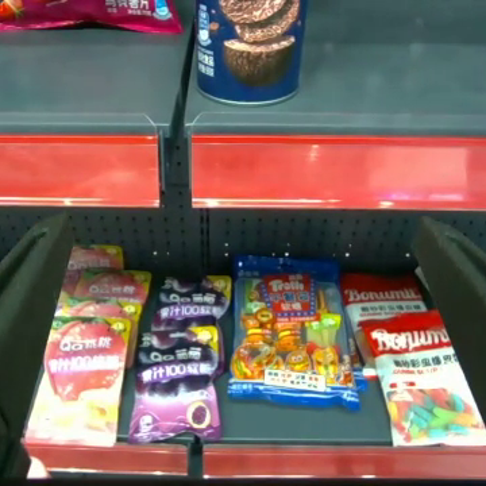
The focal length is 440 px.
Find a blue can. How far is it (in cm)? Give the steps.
Location: (250, 29)
Endpoints: (196, 52), (301, 52)
Size in the image = 301 − 196 = 105 px
Physical size ≈ 6.1 cm
Distance from the camera = focal length × physical size ÷ size in the image = 440 × 6.1 ÷ 105 = 25.6 cm
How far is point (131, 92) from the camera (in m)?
0.28
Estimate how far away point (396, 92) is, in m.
0.28
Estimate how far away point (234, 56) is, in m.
0.25
